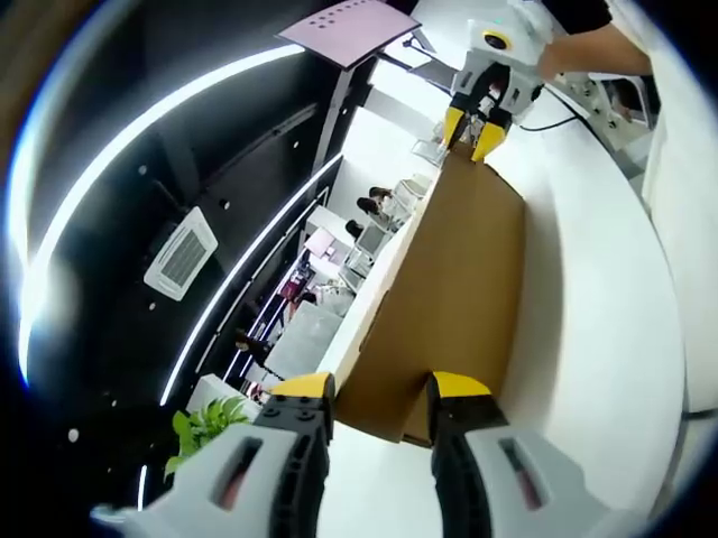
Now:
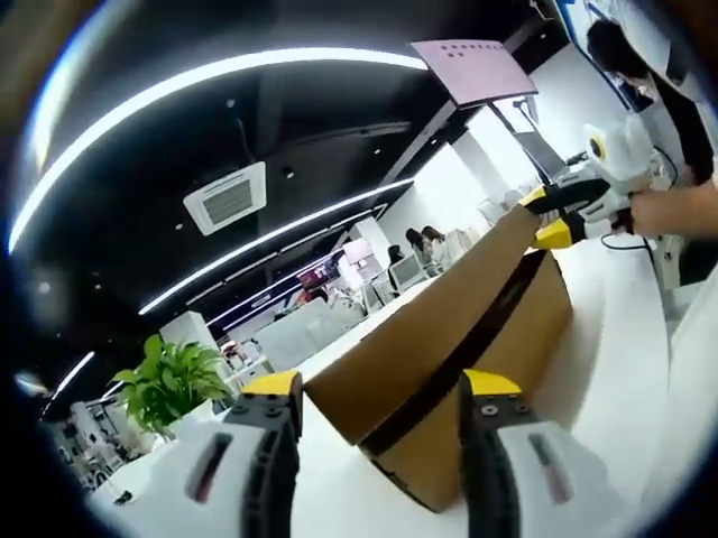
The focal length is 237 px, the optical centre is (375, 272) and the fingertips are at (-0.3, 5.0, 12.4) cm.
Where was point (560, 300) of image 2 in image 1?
[511, 200]
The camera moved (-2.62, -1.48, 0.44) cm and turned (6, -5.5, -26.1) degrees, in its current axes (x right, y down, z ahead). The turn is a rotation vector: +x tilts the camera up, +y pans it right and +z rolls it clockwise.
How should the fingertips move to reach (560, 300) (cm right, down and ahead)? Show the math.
Same point in image 1: (511, 200)
Lens distortion: too large to triangulate
Depth by eye ≈ 22.2 cm
Right of the camera ≈ 22.4 cm
Down from the camera ≈ 3.4 cm
From the fingertips = (right, down, depth) − fingertips = (22.4, 3.4, 22.2) − (-0.3, 5.0, 12.4) = (22.7, -1.6, 9.8) cm
Between the fingers? no
